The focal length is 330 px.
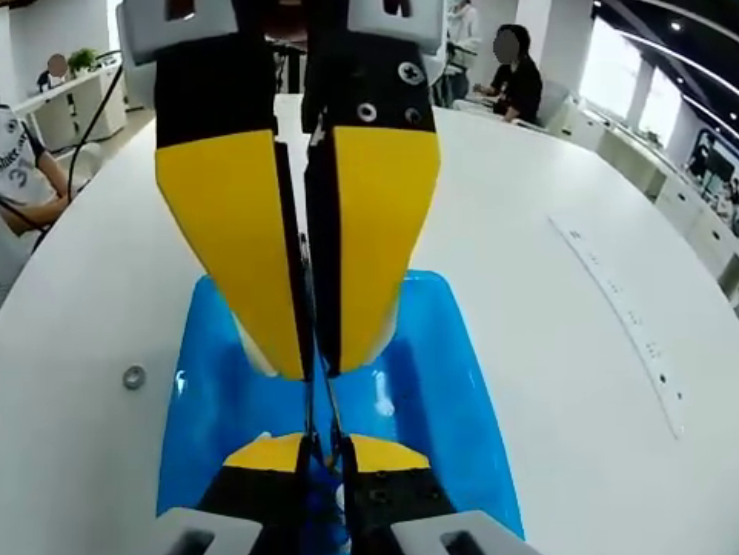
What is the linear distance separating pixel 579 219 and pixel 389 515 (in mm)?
452

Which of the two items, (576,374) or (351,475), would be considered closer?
(351,475)

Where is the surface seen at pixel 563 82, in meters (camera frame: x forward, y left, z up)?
(3.026, -2.544, 2.460)

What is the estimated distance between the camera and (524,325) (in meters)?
0.220

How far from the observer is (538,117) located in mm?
1737

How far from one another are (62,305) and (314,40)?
25.0 centimetres

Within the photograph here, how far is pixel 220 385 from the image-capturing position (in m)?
0.142

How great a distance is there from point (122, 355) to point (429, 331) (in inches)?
7.02

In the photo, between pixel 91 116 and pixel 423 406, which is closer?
pixel 423 406

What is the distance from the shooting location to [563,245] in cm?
31.7

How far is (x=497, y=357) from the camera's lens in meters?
0.196

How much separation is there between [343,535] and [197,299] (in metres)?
0.124

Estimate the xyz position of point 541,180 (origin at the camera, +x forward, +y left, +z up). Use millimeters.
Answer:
(444, -274, 152)

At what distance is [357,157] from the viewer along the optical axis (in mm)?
52

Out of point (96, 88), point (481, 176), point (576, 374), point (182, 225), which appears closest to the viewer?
point (182, 225)

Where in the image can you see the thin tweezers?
(309, 408)

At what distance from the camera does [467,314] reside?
0.720 feet

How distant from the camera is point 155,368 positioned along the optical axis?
0.489ft
